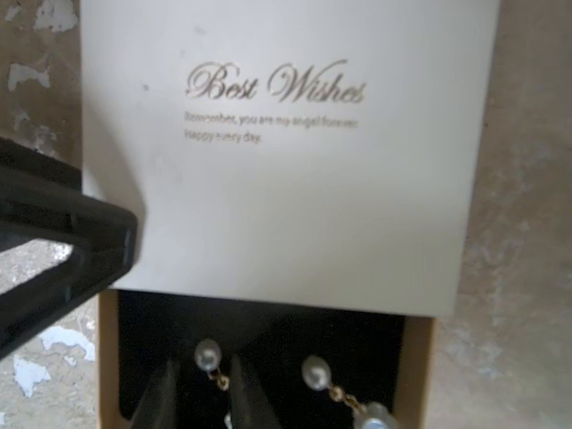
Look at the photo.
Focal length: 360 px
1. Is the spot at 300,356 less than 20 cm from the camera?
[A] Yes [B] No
A
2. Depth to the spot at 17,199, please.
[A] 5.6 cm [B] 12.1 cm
A
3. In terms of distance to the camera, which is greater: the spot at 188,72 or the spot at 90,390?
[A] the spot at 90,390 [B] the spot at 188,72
A
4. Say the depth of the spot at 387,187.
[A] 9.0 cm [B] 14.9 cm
A
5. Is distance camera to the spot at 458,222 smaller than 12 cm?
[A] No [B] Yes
B
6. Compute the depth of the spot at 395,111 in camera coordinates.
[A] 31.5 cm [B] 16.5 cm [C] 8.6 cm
C
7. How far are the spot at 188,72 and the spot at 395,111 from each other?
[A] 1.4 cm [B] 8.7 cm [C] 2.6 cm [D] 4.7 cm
D
